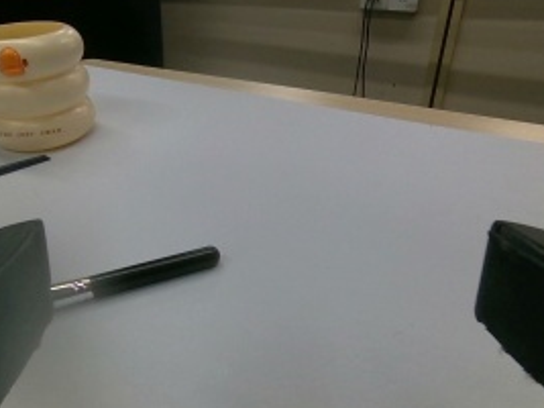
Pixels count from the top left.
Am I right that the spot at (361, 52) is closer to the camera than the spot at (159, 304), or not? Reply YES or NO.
NO
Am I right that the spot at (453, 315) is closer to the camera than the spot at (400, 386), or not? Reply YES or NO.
NO
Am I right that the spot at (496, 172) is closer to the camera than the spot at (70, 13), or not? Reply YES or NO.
YES
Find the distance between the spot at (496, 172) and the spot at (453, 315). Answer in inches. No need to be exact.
Looks like 7 inches.
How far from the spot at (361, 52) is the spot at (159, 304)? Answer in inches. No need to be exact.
My estimate is 55 inches.
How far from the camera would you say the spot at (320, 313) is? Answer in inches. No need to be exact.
The spot at (320, 313) sits about 9 inches away.
